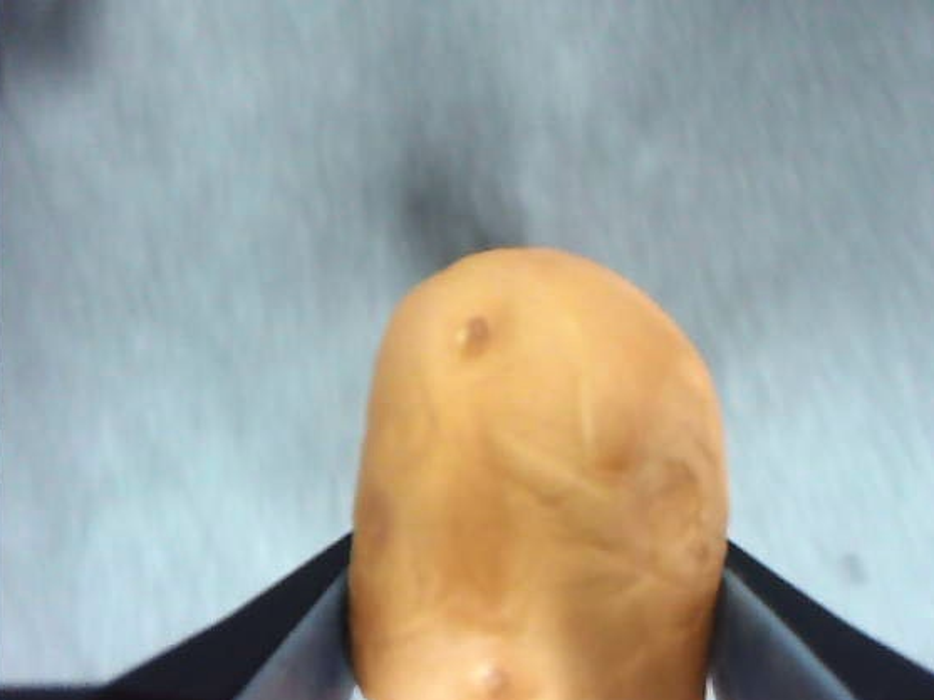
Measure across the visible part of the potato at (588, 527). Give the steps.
Real size ≈ 5.1 cm
Edges: (356, 527), (725, 527)
Apparent size = 725 − 356 = 369 px
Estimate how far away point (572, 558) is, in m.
0.090
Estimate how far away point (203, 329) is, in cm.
17.8
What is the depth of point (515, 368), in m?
0.093
